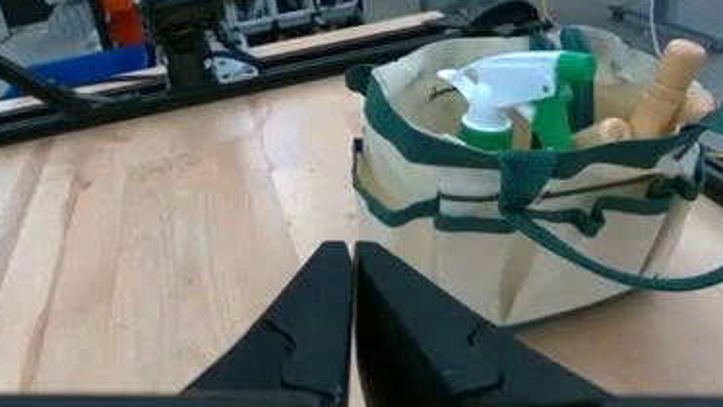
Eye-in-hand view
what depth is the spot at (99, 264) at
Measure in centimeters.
Somewhere near 48.9 cm.
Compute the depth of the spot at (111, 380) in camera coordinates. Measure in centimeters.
It's about 38.4 cm away.
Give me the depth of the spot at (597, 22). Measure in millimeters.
Estimated at 3248 mm.
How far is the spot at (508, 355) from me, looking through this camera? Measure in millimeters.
Close to 68 mm.
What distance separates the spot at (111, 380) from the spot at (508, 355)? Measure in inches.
Around 14.7 in.
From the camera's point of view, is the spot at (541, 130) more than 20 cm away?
yes
